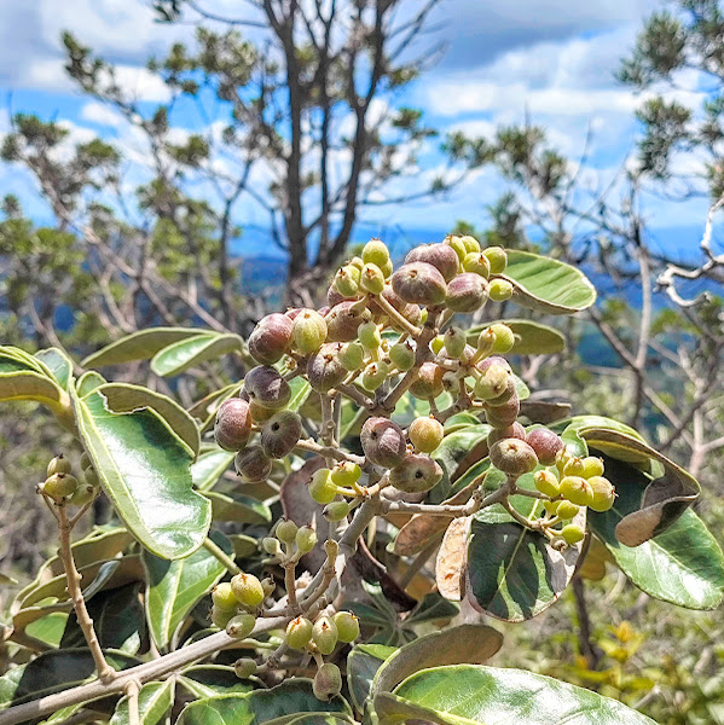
Prompt: What gripper opening do I need for the purple-brown fruit located at (232,424)? A rough figure will do.
Response: 9 mm

Prompt: How wide is the unripe berry located at (420,284), for grasping purposes? A rough figure will do.
Response: 10 mm

Prompt: What is the distance between the purple-brown fruit located at (232,424) and the unripe berry located at (420,284), measured point to point?
A) 18 mm B) 32 mm C) 56 mm D) 97 mm
Response: C) 56 mm

Prompt: Tell me the actual length of the purple-brown fruit located at (232,424). A rough figure will do.
Response: 12 mm

